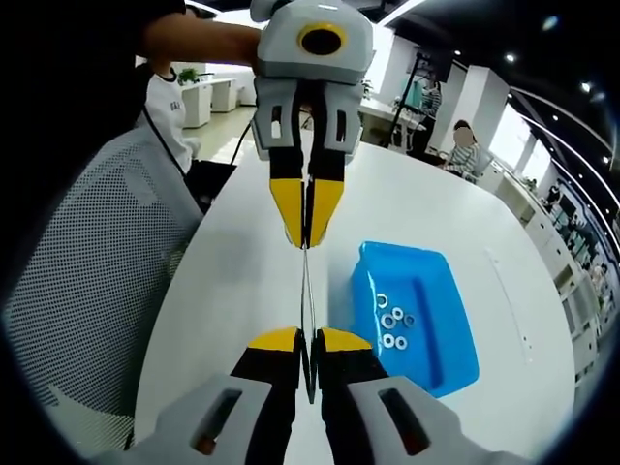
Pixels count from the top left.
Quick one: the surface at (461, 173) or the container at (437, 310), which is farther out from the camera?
surface at (461, 173)

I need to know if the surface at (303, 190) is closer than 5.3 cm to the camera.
No

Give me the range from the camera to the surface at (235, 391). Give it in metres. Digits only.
0.049

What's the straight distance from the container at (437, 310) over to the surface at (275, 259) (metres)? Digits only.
0.211

